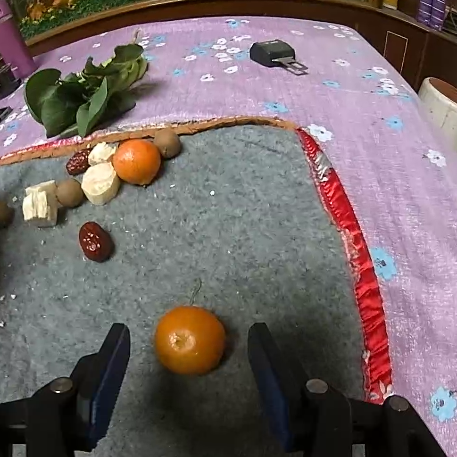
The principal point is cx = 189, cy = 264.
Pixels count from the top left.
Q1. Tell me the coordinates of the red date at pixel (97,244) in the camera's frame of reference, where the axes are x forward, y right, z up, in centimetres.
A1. (17.6, -5.6, 0.9)

